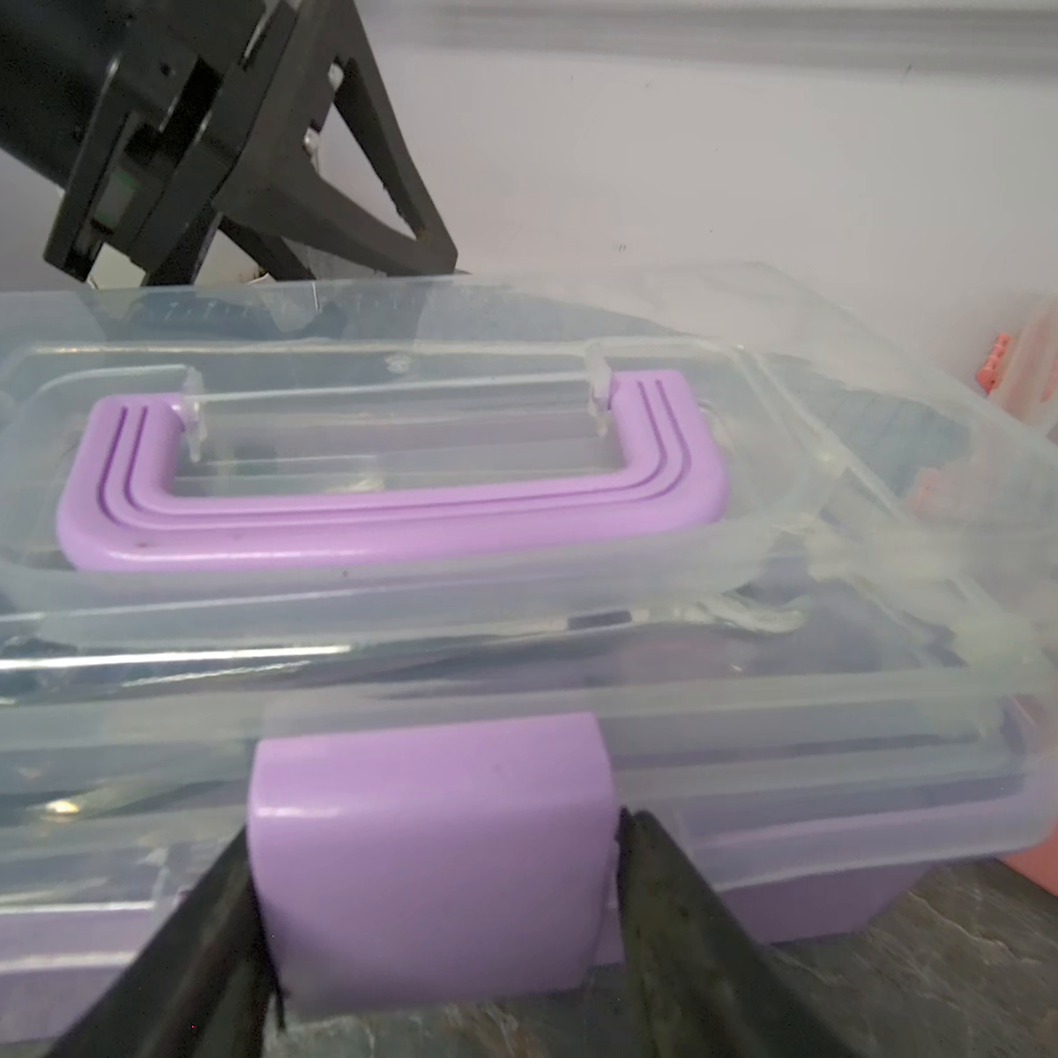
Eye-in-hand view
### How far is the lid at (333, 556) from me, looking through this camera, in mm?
~97 mm.

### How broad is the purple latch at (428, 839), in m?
~0.046 m.

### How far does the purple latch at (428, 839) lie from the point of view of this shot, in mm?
~73 mm.

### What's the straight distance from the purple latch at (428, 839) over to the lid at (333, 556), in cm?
~4.2 cm.

